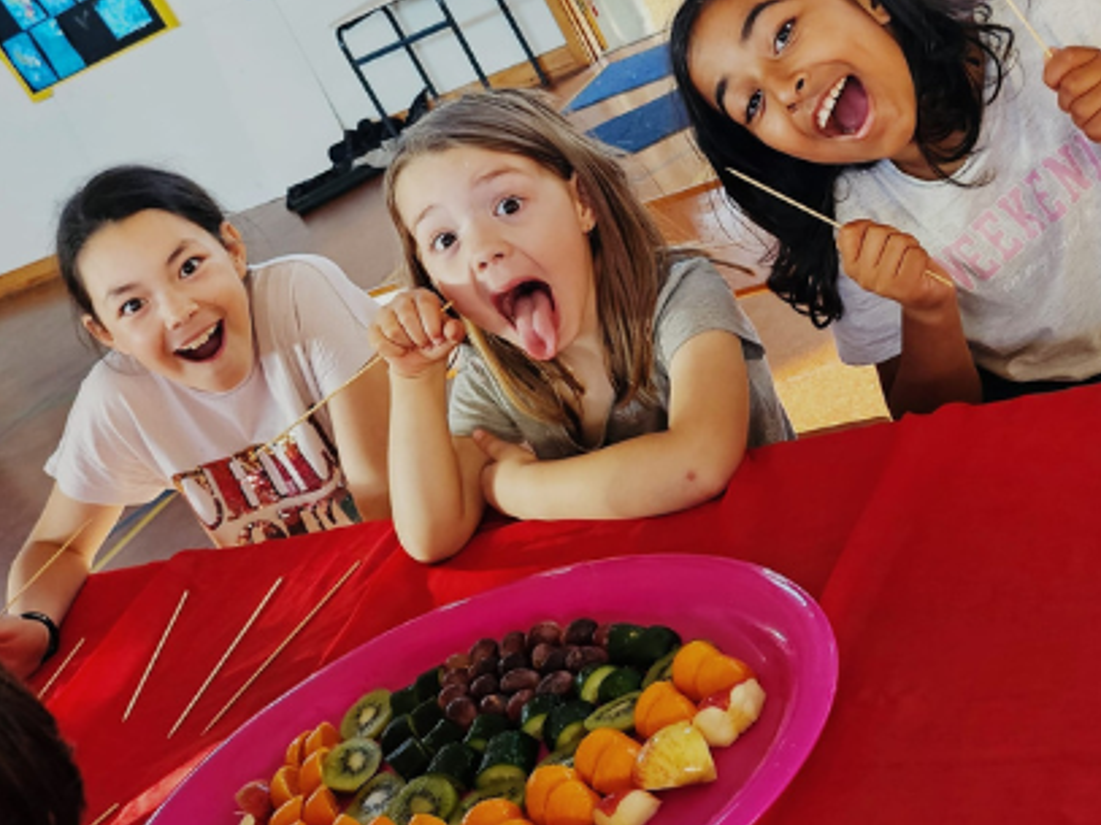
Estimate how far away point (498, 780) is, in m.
0.778
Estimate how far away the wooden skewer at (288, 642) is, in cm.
116.5
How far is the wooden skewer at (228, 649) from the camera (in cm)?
121.3
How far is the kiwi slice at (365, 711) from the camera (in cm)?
92.5
